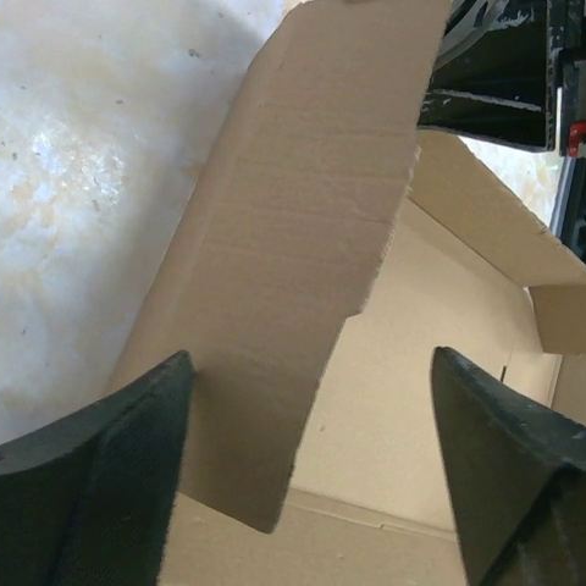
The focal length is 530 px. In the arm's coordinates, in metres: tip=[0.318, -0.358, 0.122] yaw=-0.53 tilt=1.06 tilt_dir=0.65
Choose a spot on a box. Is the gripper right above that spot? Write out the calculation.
Box: pixel (330, 275)
Where the gripper would land: (315, 361)
Gap right in the picture ≈ 0.002 m
Gap up in the picture ≈ 0.024 m
Picture right, in the arm's axes = (cos(yaw), sin(yaw)) = (cos(-0.53), sin(-0.53)) = (0.863, -0.506)
Picture up, in the arm's axes = (-sin(yaw), cos(yaw)) = (0.506, 0.863)
Move = gap right × picture right + gap up × picture up = 0.002 × (0.863, -0.506) + 0.024 × (0.506, 0.863) = (0.014, 0.020) m
New position = tip + move = (0.318, -0.358) + (0.014, 0.020) = (0.332, -0.338) m
Distance to move = √(0.014² + 0.020²) = 0.024 m
Lined up (within 0.02 m)? 0.024 ≥ 0.02, so no
